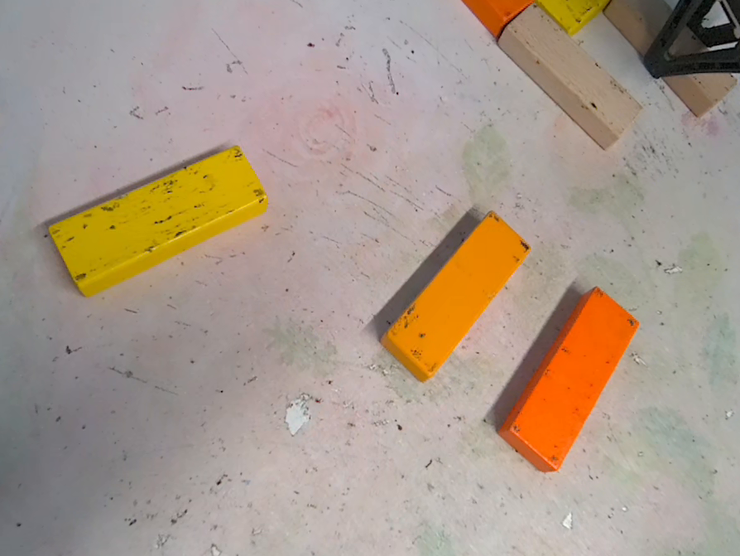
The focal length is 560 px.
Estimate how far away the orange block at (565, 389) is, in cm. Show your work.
True size ~ 8.9 cm
Opposite edges: (524, 456), (619, 305)
Apparent size = sqrt((619 - 524)**2 + (456 - 305)**2) = 178 px
Depth = focal length * true size / apparent size = 560 * 8.9 / 178 = 28.0 cm
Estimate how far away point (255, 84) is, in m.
0.287
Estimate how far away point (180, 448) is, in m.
0.234
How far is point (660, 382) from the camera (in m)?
0.293
